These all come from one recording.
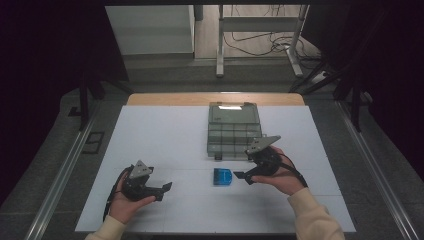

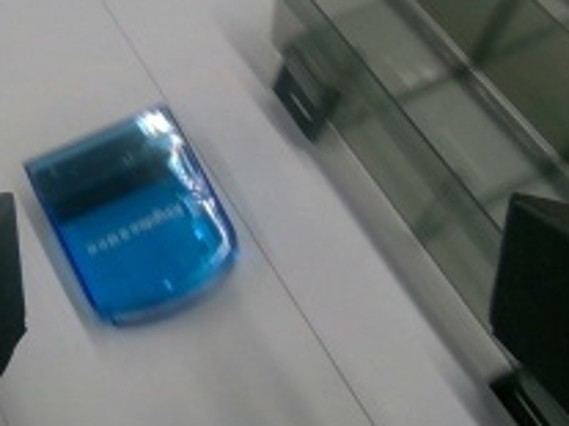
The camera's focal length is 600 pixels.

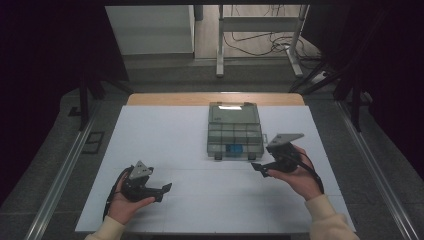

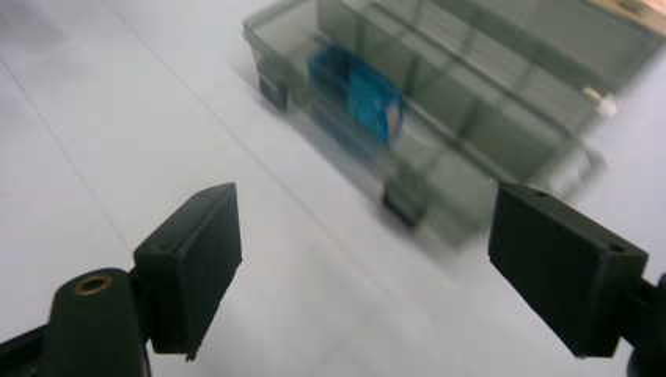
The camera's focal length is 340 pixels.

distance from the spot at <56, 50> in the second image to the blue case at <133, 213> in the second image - 91 millimeters
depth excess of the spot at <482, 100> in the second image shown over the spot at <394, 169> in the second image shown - 37 millimeters
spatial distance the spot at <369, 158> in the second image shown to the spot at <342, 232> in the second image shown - 26 millimeters
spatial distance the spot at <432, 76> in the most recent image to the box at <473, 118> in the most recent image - 38 millimeters
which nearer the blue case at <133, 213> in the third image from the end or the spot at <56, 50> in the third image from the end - The blue case at <133, 213> in the third image from the end
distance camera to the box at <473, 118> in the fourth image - 212 millimeters
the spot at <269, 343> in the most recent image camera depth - 175 millimeters
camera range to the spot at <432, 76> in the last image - 221 millimeters
